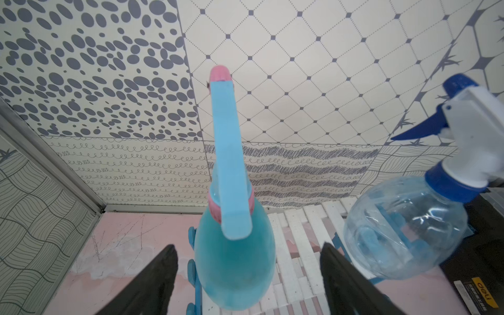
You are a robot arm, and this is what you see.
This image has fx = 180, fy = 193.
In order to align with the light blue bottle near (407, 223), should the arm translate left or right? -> Right!
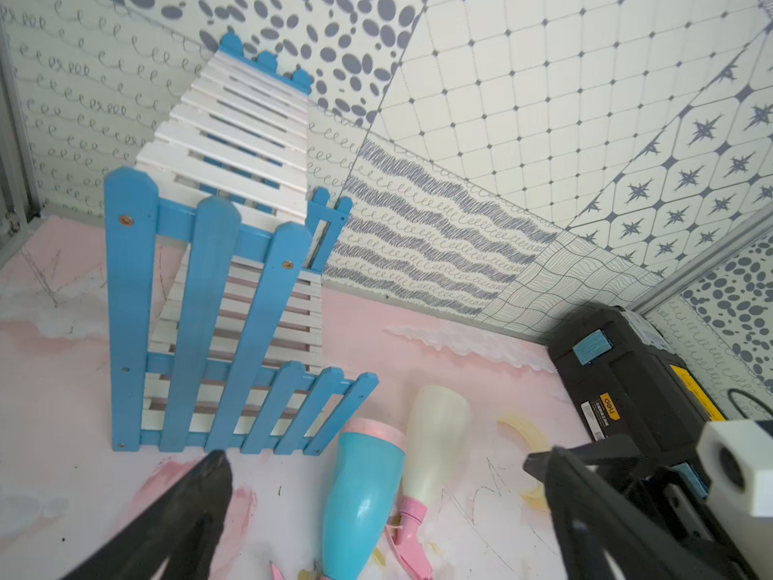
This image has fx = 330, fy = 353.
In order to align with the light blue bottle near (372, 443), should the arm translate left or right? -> Left!
